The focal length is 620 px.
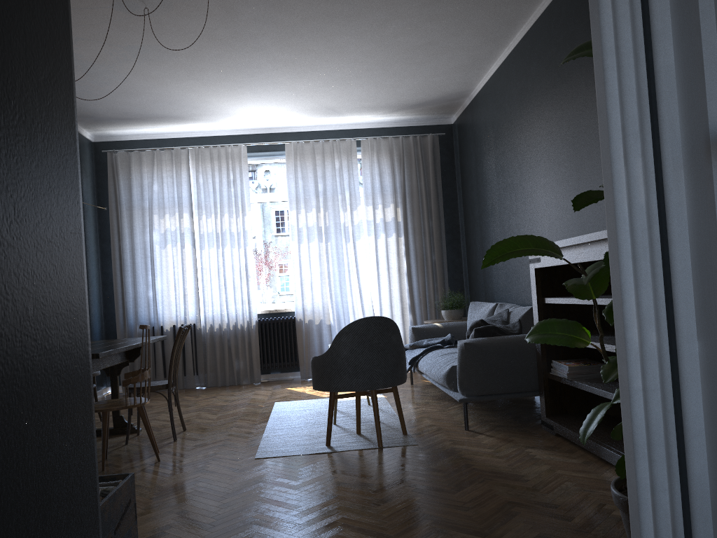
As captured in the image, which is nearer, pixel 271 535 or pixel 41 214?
pixel 41 214

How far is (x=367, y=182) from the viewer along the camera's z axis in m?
7.33

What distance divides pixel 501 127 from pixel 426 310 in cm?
241

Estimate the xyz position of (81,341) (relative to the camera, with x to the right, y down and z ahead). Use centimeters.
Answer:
(-78, 18, 175)

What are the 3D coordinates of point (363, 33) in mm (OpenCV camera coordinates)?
(36, -1936, 4909)

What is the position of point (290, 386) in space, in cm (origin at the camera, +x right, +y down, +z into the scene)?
(-74, 117, 676)

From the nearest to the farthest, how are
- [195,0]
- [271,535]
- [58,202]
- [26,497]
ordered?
[26,497] < [58,202] < [271,535] < [195,0]

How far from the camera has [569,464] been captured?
3.21 metres

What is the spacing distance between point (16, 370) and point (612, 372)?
1597 mm

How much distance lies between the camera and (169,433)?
4677mm

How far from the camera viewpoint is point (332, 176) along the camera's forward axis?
7.29m

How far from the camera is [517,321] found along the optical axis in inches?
176

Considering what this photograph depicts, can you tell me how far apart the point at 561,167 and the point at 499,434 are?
1.95 metres

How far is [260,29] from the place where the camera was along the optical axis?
4690 millimetres

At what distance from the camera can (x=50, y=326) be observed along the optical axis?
1.55 m

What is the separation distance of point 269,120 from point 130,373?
3860 millimetres

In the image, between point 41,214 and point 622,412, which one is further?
point 41,214

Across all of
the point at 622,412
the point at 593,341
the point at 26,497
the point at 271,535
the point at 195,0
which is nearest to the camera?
the point at 622,412

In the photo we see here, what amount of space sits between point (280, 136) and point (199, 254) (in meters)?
1.71

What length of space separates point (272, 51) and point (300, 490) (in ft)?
11.8

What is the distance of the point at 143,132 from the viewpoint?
23.8ft

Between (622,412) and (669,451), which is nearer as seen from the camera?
(669,451)

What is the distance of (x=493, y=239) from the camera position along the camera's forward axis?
246 inches
